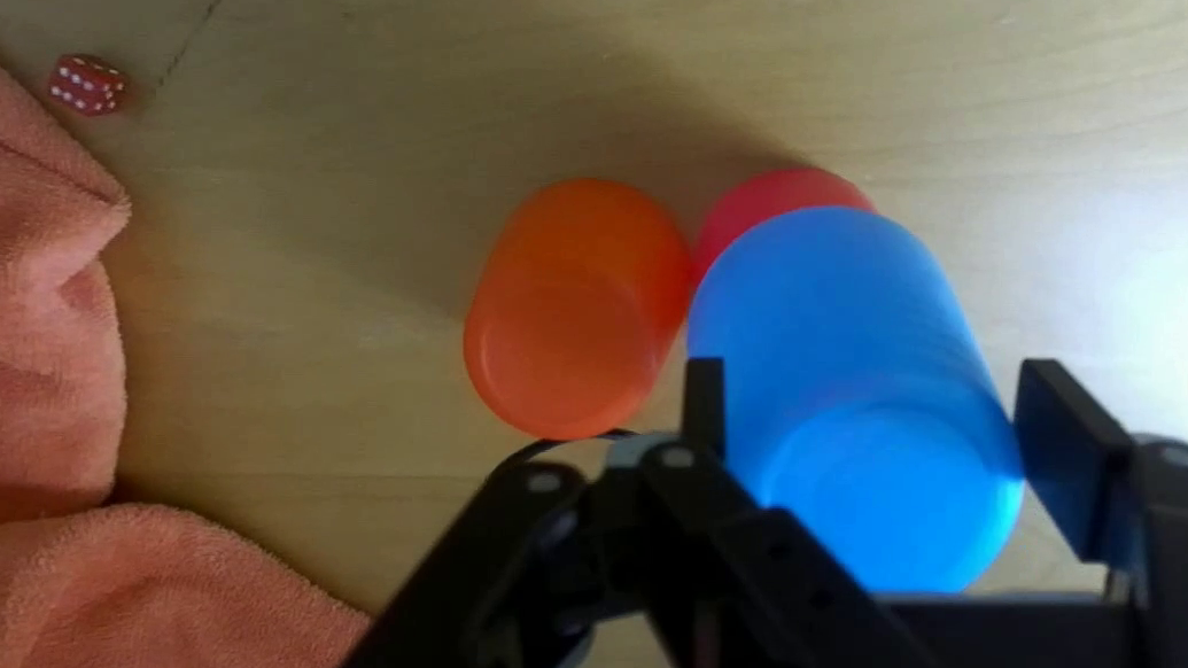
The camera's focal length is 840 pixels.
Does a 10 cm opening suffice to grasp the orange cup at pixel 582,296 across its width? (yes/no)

Yes.

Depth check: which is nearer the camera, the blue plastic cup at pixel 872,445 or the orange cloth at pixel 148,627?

The blue plastic cup.

